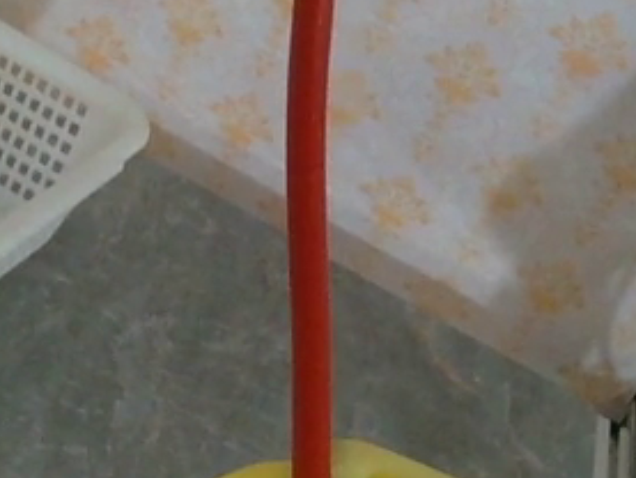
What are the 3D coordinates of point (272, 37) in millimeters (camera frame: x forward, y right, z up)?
(705, -36, 159)

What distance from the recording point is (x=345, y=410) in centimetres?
58.5

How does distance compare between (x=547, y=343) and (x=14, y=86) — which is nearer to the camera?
(x=14, y=86)

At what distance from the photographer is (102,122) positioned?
0.555 m

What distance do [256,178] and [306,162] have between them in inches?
27.53

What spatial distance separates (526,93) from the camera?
26.05 inches

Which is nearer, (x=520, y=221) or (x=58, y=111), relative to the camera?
(x=58, y=111)

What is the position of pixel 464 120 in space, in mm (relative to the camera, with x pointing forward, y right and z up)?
(687, 112, 91)

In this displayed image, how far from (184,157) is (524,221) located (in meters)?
0.289

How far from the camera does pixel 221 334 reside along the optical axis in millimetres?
593

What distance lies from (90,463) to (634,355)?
0.451m

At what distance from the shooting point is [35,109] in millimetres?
570

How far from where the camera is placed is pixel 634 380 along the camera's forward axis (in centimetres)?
74.5

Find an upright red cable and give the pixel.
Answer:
(318, 70)

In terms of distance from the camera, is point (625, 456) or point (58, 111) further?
point (625, 456)

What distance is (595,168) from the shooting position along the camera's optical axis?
673 millimetres

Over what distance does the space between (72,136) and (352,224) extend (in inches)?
10.68

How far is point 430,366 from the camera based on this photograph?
2.134 ft
